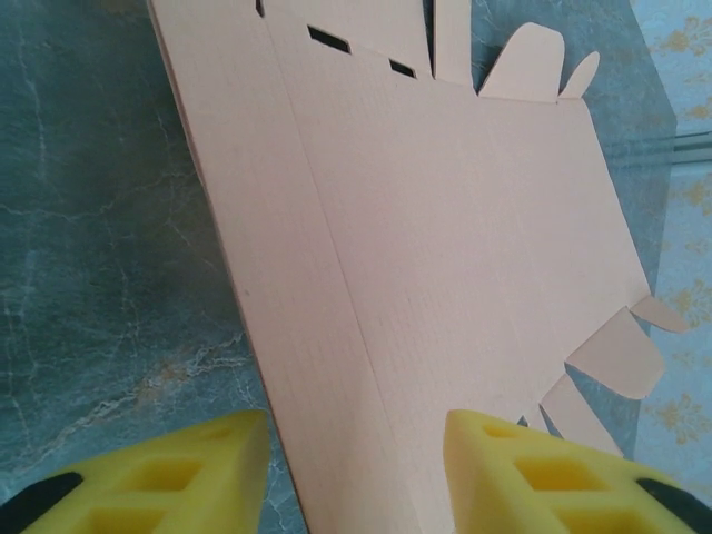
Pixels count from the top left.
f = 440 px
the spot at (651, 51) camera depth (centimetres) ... 43.3
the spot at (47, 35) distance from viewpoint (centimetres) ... 9.8
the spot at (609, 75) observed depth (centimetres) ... 35.7
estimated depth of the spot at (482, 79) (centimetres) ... 22.4
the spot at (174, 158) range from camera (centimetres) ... 12.0
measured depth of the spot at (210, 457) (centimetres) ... 7.0
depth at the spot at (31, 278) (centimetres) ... 10.0
